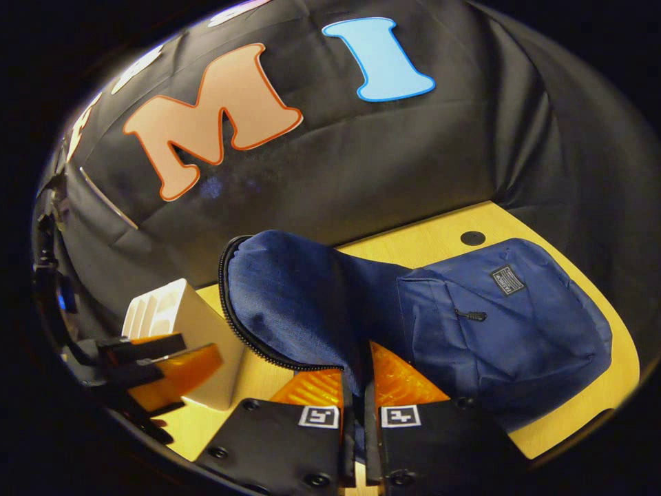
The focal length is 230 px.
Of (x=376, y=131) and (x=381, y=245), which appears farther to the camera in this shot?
(x=381, y=245)

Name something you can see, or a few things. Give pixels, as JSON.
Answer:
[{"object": "bookshelf", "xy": [175, 317]}, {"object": "blue schoolbag", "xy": [505, 324]}]

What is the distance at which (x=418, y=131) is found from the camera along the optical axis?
34.6 centimetres

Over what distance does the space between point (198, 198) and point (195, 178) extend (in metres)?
0.056

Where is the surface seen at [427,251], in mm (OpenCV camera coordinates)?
(189, 8, 402)

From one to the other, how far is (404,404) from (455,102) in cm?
51.0

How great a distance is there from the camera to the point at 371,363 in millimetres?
104

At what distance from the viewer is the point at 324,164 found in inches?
15.70

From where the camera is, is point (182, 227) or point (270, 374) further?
point (182, 227)

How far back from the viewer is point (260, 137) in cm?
35.2

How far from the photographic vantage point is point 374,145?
0.371 meters

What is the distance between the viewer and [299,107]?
0.323m

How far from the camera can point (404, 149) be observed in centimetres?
37.3

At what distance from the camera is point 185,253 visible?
53.9 centimetres

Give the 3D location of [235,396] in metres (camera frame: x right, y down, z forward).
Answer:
(-0.179, 0.287, 0.274)

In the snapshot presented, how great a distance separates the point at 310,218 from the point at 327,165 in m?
0.141

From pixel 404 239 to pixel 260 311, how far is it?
417mm
